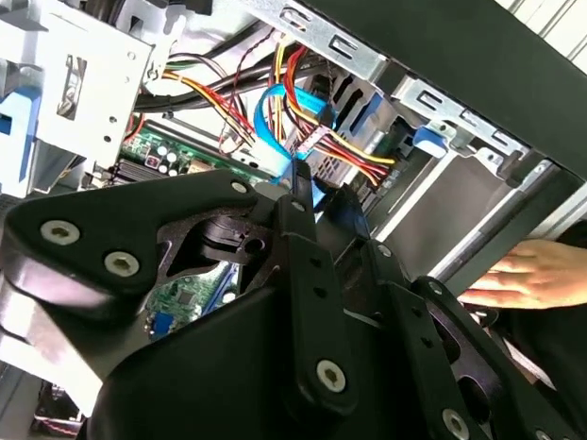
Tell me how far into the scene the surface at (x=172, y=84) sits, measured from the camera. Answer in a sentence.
The surface at (x=172, y=84) sits 27.8 centimetres from the camera.

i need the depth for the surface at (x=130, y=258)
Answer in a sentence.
From where the picture was taken, the surface at (x=130, y=258) is about 7.0 centimetres away.

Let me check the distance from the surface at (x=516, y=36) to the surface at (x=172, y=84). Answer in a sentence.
The Euclidean distance from the surface at (x=516, y=36) to the surface at (x=172, y=84) measures 22.4 centimetres.

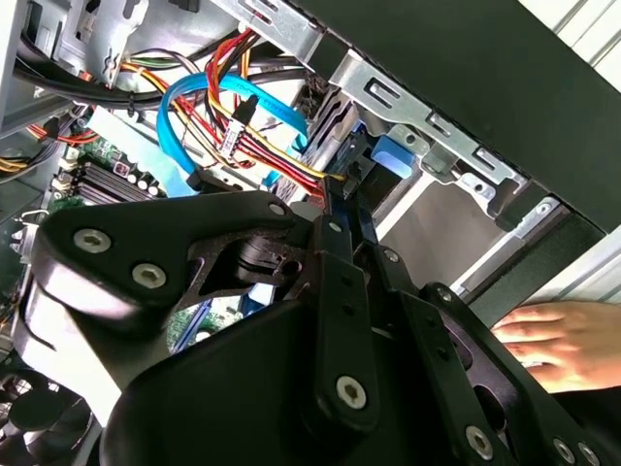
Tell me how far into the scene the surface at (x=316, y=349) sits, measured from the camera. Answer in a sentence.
The surface at (x=316, y=349) sits 7.1 centimetres from the camera.

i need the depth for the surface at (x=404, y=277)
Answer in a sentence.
From where the picture was taken, the surface at (x=404, y=277) is about 12.1 centimetres away.

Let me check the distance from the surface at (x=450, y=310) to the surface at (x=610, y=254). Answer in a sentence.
The Euclidean distance from the surface at (x=450, y=310) to the surface at (x=610, y=254) measures 34.7 centimetres.

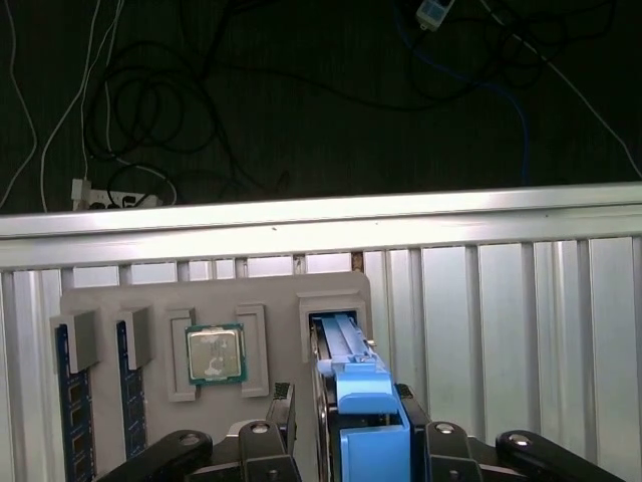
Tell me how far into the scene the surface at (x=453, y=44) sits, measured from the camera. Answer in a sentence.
The surface at (x=453, y=44) sits 111.4 centimetres from the camera.

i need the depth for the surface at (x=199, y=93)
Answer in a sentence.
From where the picture was taken, the surface at (x=199, y=93) is about 110.1 centimetres away.

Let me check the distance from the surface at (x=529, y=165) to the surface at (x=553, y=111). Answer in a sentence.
The Euclidean distance from the surface at (x=529, y=165) to the surface at (x=553, y=111) measures 16.9 centimetres.

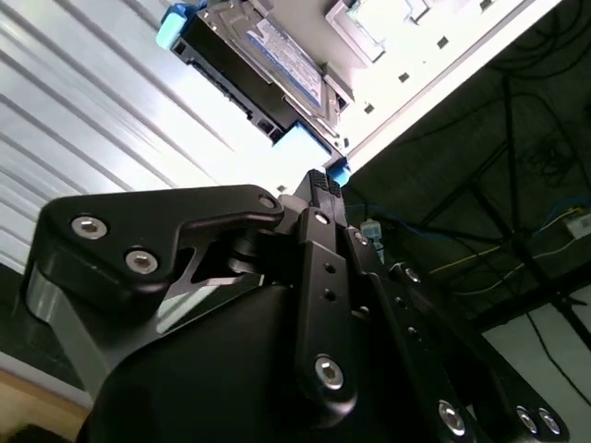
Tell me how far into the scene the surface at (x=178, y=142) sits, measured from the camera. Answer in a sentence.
The surface at (x=178, y=142) sits 36.8 centimetres from the camera.

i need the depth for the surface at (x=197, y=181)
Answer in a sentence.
From where the picture was taken, the surface at (x=197, y=181) is about 39.1 centimetres away.

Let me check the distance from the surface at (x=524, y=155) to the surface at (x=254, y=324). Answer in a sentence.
The Euclidean distance from the surface at (x=524, y=155) to the surface at (x=254, y=324) measures 141.6 centimetres.

